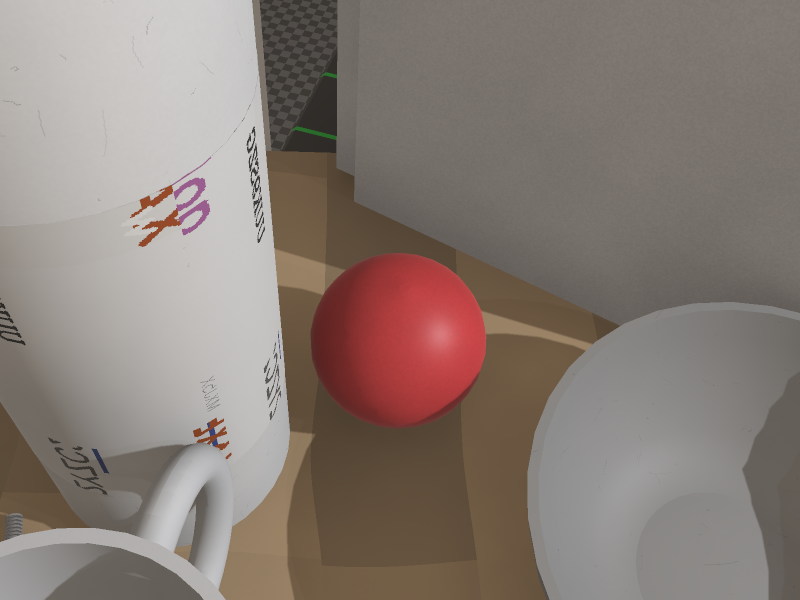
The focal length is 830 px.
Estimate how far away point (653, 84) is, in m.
0.235
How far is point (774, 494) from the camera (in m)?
0.273
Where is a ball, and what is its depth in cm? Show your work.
Pixel: (398, 340)
Endpoints: (311, 341), (485, 341)
Span in the image = 485 - 311 = 174 px
Real span ~ 5.4 cm
Depth = focal length * real span / span in the image = 830 * 5.4 / 174 = 25.8 cm
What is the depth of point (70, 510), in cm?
25.9
